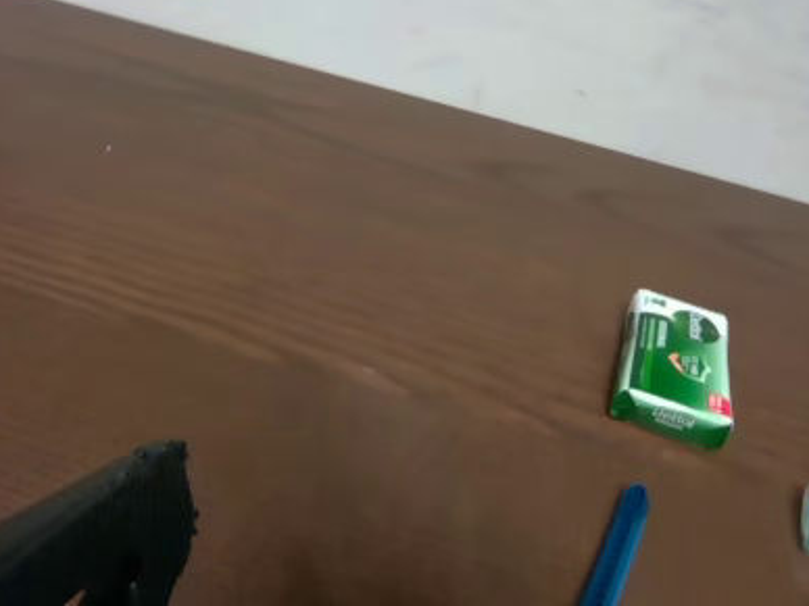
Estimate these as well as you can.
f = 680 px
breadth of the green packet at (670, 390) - 6cm
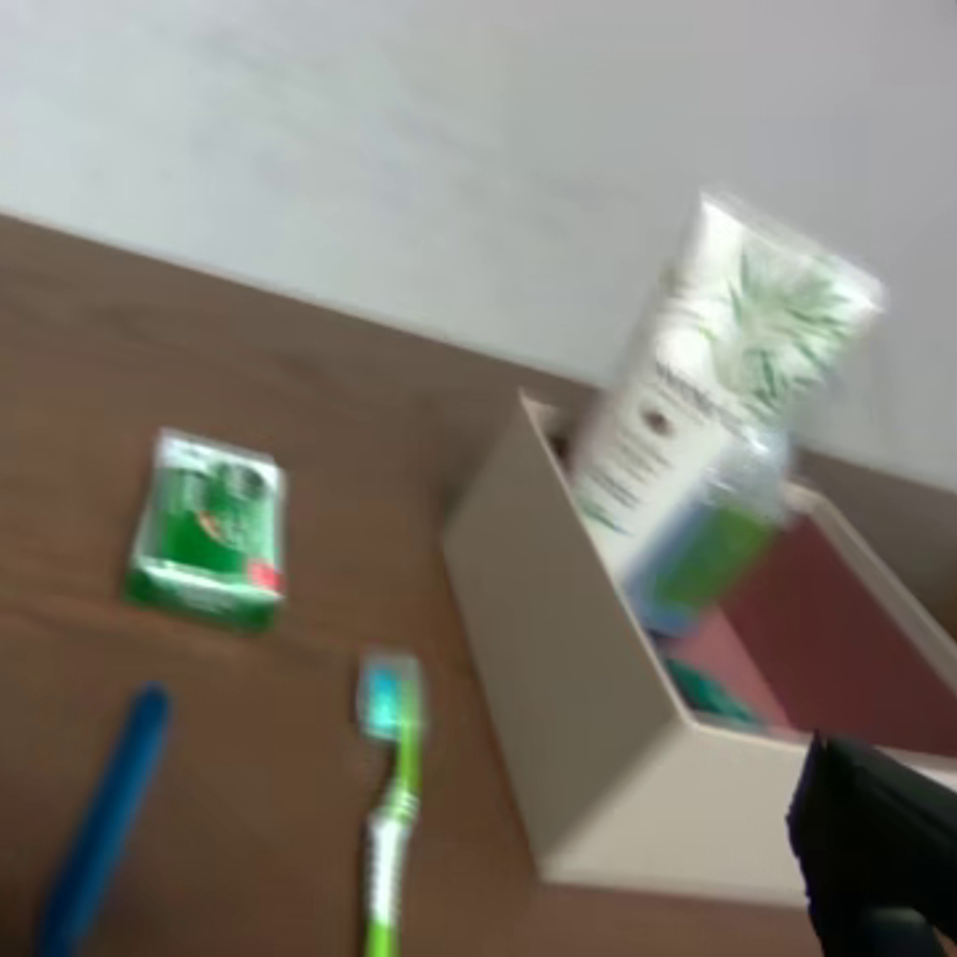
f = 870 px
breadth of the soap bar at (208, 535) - 5cm
